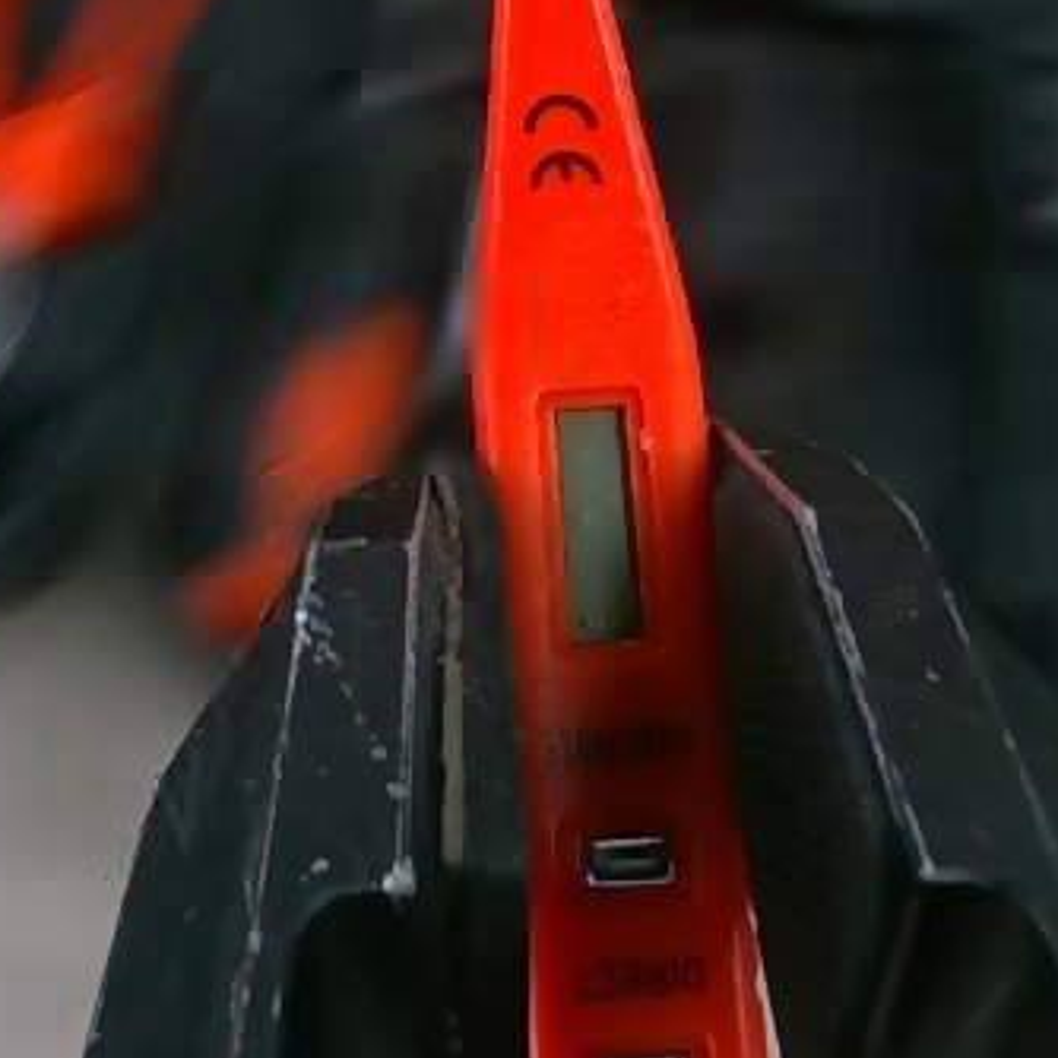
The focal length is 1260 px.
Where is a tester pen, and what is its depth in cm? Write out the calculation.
Position in the image: (571, 460)
Edge pixels: (481, 436), (708, 418)
Apparent span = √((708 - 481)² + (436 - 418)²) = 228 px
Physical span ≈ 1.7 cm
Depth = focal length × physical span / apparent span = 1260 × 1.7 / 228 = 9.4 cm
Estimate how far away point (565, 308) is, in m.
0.09
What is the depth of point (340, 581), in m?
0.07
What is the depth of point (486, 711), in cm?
6.6
